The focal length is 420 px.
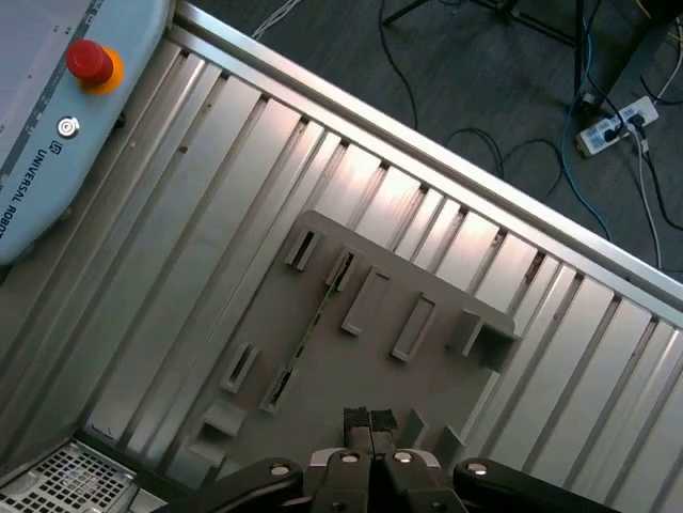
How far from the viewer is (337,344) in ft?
1.17

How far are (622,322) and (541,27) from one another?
1129mm

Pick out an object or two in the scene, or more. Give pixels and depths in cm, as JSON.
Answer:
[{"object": "ribbed metal table", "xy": [213, 192], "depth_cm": 36.5}, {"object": "gray holder", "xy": [427, 374], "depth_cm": 35.7}]

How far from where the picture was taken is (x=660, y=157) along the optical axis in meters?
1.24

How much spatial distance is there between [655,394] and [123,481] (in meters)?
0.46

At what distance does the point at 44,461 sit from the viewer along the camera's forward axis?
1.018 feet

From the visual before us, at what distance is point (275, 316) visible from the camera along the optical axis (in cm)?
35.5

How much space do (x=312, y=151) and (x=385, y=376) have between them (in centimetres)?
20.2

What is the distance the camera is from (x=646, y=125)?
1.23m

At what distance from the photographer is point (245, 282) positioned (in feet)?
1.18

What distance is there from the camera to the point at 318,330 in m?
0.36

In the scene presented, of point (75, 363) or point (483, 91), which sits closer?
point (75, 363)

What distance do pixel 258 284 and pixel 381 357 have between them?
121 mm

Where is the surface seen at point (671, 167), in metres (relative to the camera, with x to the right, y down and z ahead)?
(0.985, -0.283, 1.239)

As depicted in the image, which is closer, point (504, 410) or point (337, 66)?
point (504, 410)

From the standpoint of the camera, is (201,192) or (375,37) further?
(375,37)

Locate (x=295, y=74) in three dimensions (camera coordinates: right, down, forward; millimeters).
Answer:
(-38, -162, 363)

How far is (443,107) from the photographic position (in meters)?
1.21
